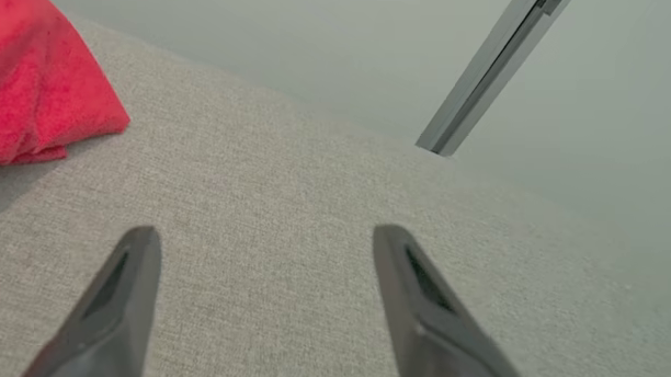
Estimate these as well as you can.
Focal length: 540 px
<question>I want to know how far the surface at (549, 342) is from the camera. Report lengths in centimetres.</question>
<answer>30.6 centimetres</answer>
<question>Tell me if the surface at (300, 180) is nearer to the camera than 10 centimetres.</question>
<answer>no</answer>
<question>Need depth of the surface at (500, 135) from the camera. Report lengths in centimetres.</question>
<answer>66.0 centimetres</answer>
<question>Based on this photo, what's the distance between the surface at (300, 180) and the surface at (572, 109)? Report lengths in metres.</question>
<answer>0.457 metres</answer>
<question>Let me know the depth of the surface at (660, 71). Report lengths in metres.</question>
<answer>0.633 metres</answer>
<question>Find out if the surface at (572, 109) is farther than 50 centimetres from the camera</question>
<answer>yes</answer>
